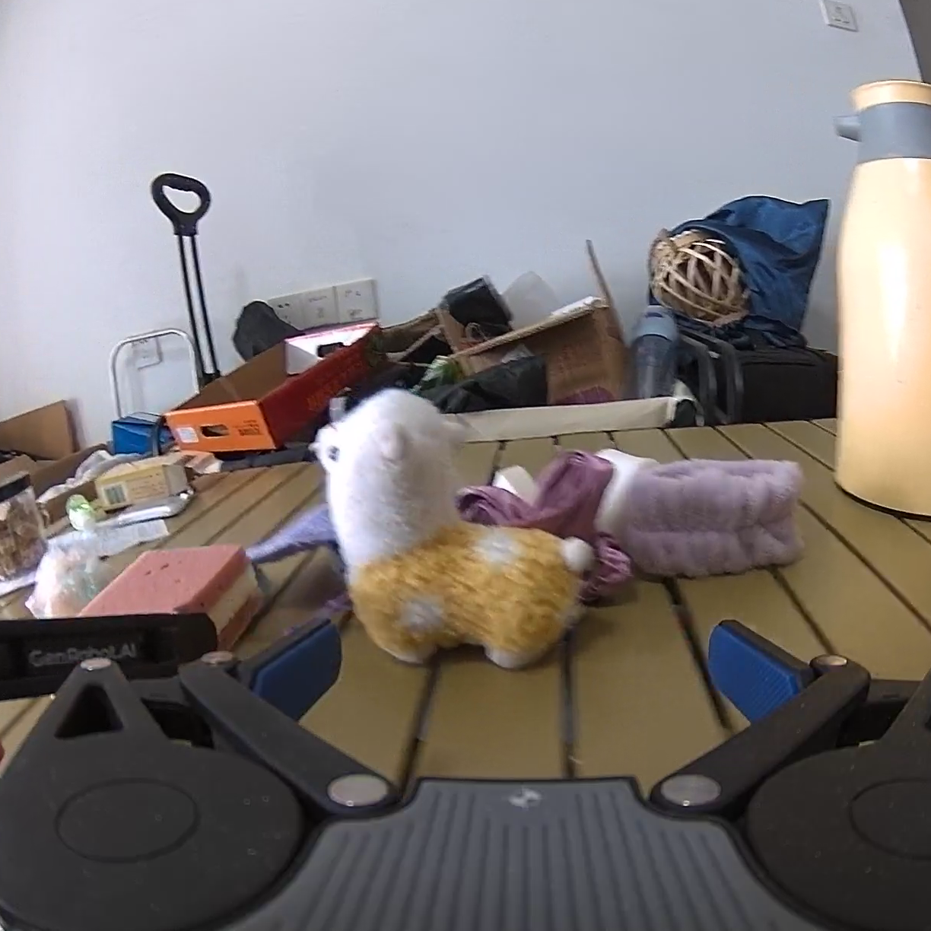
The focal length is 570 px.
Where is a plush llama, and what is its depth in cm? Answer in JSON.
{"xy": [449, 558], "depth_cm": 23.6}
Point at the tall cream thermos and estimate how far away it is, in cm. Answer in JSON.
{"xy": [921, 323], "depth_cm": 29.3}
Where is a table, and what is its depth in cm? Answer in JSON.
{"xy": [906, 612], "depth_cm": 23.5}
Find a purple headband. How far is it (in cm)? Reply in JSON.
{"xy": [707, 519], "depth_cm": 28.6}
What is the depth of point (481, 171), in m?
1.044
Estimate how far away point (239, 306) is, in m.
1.147
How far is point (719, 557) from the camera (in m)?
0.291
